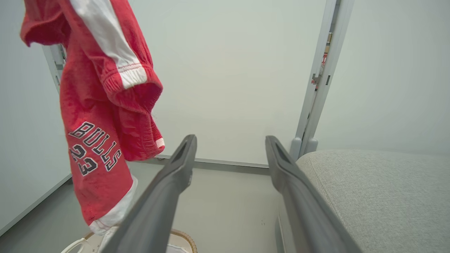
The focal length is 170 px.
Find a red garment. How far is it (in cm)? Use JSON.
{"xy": [102, 115], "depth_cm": 19.5}
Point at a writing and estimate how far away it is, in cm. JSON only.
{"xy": [93, 147], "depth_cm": 19.1}
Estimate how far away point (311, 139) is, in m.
0.727
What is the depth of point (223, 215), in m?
0.650
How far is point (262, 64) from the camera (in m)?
0.633
